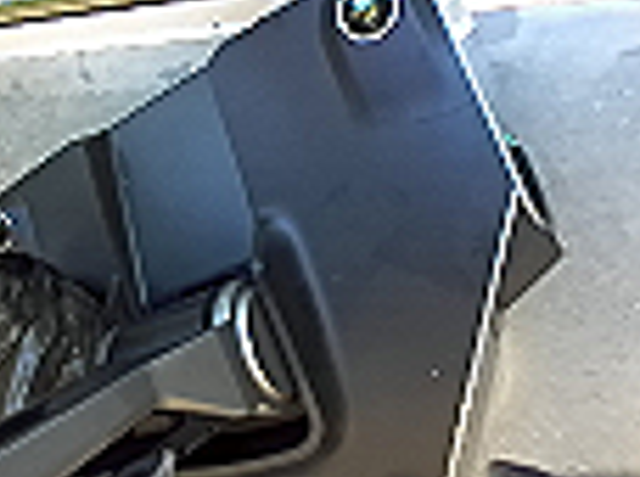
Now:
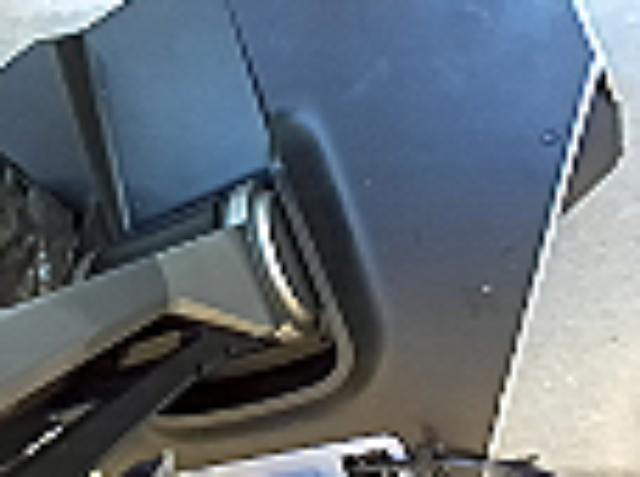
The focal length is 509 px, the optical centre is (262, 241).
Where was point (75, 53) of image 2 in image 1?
[101, 151]
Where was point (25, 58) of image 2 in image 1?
[59, 159]
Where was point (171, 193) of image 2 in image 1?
[179, 274]
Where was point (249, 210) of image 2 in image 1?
[232, 311]
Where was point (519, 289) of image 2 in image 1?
[458, 374]
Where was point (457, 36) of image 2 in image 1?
[406, 159]
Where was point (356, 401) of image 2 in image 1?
[329, 462]
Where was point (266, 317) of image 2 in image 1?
[243, 401]
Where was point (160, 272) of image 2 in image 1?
[149, 380]
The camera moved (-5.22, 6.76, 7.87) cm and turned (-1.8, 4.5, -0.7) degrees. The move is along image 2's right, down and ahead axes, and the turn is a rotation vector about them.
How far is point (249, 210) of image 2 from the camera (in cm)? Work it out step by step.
In image 1: (232, 311)
Lens distortion: small
Without the rotation = (232, 311) rotated by (1.8, -4.5, 0.7) degrees = (191, 295)
Shift in y = 295 - 210 = 85 px
Pixels from centre = 295 - 241 = 54 px
Depth = (focal length * move down - pixels from centre * move ahead) / shift = (509 * 6.76 - 54 * 7.87) / 85 = (3440.84 - 424.98) / 85 = 3015.86 / 85 = 35.5 cm
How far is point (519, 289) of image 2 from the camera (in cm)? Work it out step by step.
In image 1: (458, 374)
Lens distortion: small
Without the rotation = (458, 374) rotated by (1.8, -4.5, 0.7) degrees = (411, 356)
Shift in x = 411 - 519 = -108 px
Pixels from centre = 411 - 262 = 149 px
Depth = (focal length * move right - pixels from centre * move ahead) / shift = (509 * (-5.22) - 149 * 7.87) / (-108) = (-2656.98 - 1172.63) / (-108) = -3829.61 / (-108) = 35.5 cm
